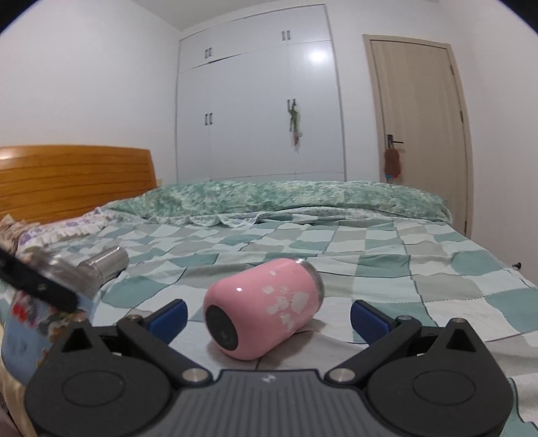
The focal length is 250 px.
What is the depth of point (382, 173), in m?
1.95
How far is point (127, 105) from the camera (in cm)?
176.5
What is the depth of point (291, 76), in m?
1.97
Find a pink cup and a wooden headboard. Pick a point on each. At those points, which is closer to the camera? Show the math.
Pink cup: pixel (266, 309), depth ≈ 20.6 cm
Wooden headboard: pixel (67, 182), depth ≈ 123.6 cm
Comparison: 20.6 < 123.6
Answer: pink cup
